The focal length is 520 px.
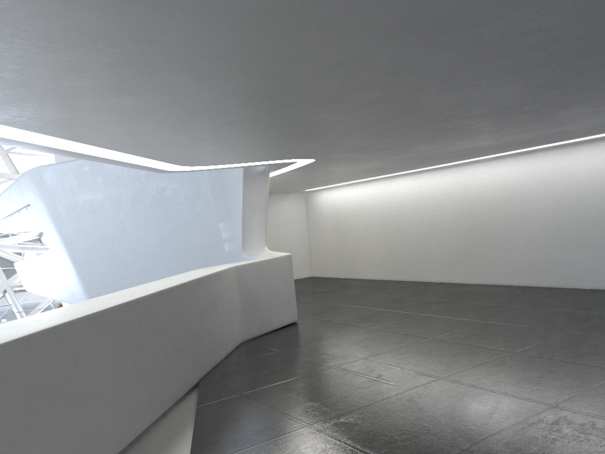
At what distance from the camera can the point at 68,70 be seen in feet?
13.6

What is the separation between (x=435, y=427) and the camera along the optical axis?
5908 millimetres

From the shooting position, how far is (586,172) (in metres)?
13.6

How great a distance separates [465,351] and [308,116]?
487cm

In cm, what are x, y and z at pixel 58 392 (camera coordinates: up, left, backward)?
(-161, 238, -509)

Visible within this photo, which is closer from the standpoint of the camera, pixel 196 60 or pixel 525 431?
pixel 196 60

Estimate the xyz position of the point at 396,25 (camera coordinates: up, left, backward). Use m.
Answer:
(1.57, -0.73, -4.08)

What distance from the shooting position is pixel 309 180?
691 inches

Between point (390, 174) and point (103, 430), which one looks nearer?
point (103, 430)

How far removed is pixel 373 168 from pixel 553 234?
5.34 meters

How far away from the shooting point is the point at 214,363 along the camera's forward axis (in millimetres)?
9514

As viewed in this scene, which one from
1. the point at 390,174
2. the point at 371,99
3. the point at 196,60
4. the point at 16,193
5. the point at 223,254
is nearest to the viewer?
the point at 196,60

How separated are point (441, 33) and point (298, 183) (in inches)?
561

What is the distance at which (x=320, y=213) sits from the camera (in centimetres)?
2290

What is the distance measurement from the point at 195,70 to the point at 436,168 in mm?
13900

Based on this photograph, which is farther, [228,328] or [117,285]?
[117,285]

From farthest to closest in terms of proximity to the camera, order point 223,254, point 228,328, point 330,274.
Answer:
point 330,274, point 223,254, point 228,328

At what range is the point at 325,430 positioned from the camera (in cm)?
614

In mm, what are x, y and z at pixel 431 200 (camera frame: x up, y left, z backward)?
(916, -4398, -17849)

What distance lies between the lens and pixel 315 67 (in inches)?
192

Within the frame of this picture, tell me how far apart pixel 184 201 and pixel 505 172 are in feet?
33.6

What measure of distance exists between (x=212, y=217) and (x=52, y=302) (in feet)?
112

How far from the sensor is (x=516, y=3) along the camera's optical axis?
3.96 metres
